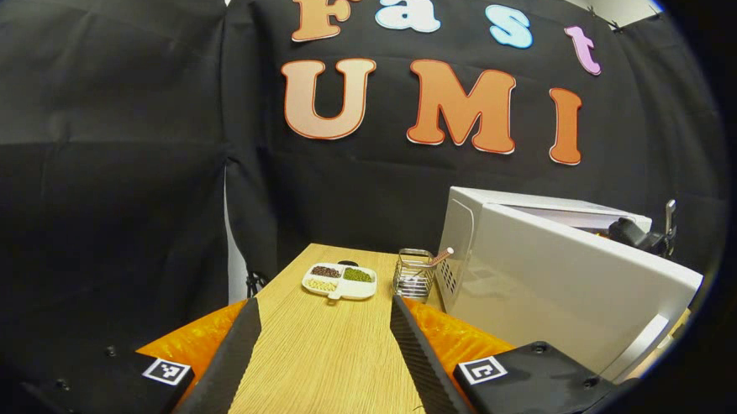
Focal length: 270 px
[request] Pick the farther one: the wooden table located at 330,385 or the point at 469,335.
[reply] I think the wooden table located at 330,385.
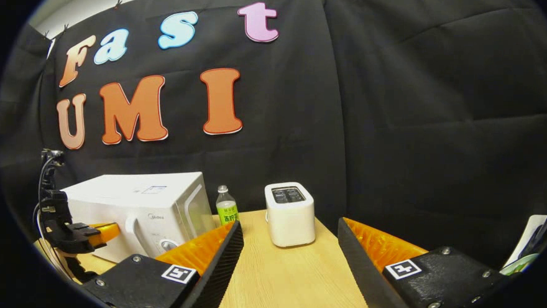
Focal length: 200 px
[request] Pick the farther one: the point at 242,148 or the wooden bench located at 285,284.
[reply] I think the point at 242,148.
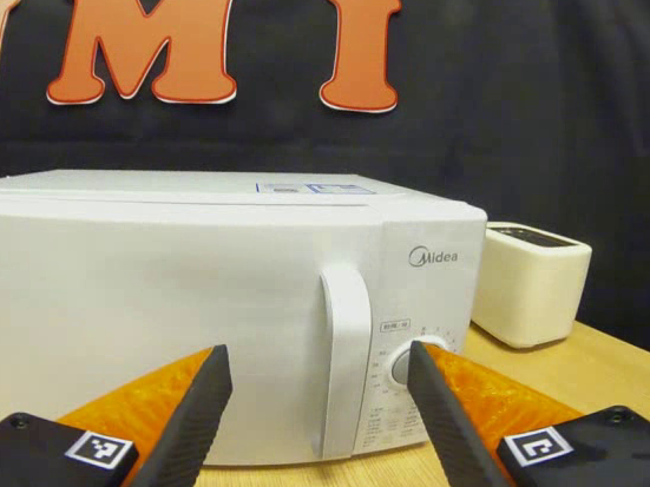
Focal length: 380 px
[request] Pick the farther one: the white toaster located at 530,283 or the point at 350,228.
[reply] I think the white toaster located at 530,283.
